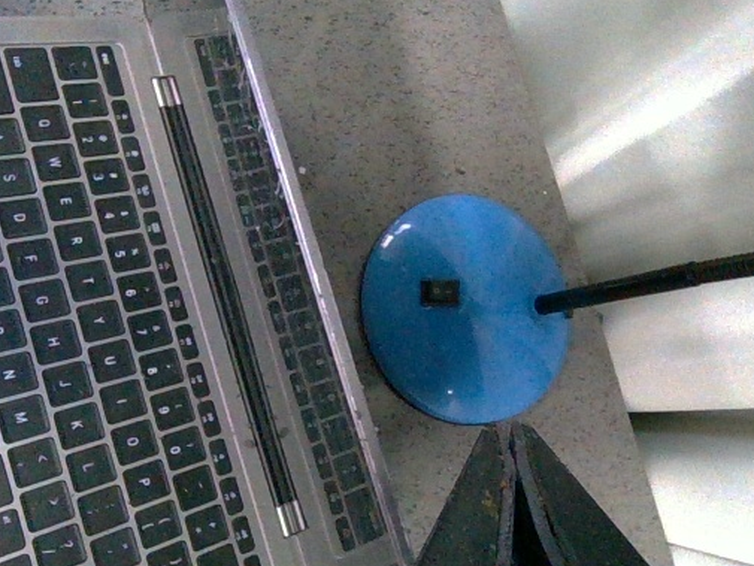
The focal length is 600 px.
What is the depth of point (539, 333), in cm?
36.0
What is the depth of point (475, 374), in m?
0.342
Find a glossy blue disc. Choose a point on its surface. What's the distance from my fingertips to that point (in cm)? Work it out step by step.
Where the fingertips would meet: pixel (489, 442), depth ≈ 10.0 cm
Glossy blue disc: pixel (474, 362), depth ≈ 34.1 cm
Forward = object depth - fingertip depth = 34.1 - 10.0 = 24.1 cm
Right of the fingertips ≈ 1.0 cm
Down from the fingertips ≈ 0.8 cm
Straight-line distance = √(forward² + right² + down²) = √(24.1² + 1.0² + 0.8²) = 24.1 cm
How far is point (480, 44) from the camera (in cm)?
41.2
